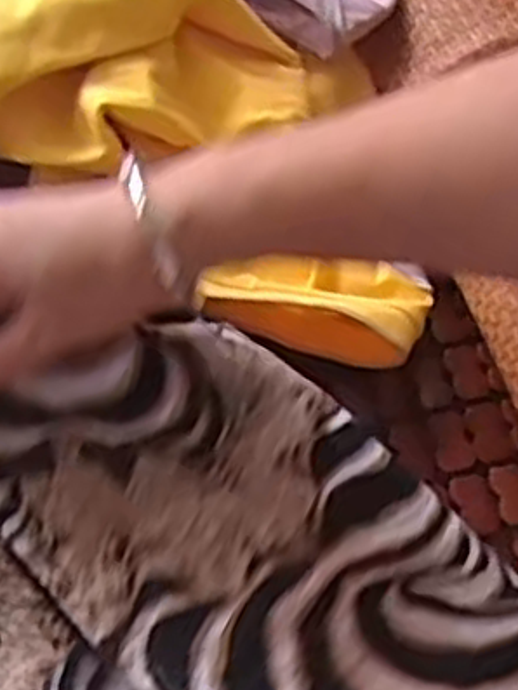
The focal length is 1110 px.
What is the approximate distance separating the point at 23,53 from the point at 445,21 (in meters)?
0.196

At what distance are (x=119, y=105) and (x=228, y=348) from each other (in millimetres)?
122

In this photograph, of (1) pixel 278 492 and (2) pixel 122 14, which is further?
(2) pixel 122 14

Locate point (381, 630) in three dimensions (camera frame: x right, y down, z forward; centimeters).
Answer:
(4.8, 11.3, 43.9)

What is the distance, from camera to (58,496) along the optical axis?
0.432 m

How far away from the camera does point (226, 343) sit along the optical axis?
1.521 ft

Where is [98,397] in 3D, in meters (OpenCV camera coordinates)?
(-0.063, 0.021, 0.434)

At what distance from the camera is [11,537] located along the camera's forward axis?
420mm

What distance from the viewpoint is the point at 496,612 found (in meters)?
0.442

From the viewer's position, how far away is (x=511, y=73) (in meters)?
0.347

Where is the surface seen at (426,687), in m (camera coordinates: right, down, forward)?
(0.064, 0.132, 0.428)

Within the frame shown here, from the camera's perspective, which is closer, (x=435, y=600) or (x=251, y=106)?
(x=435, y=600)

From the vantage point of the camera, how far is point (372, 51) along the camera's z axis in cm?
54.6

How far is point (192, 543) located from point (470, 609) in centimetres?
11.3

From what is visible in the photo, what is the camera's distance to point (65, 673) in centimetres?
42.9

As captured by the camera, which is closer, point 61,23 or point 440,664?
point 440,664

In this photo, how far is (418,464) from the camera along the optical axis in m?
0.484

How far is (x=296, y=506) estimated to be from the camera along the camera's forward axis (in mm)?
447

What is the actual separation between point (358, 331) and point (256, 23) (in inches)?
6.32

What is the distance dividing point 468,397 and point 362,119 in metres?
0.183

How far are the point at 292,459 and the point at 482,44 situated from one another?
0.211 metres
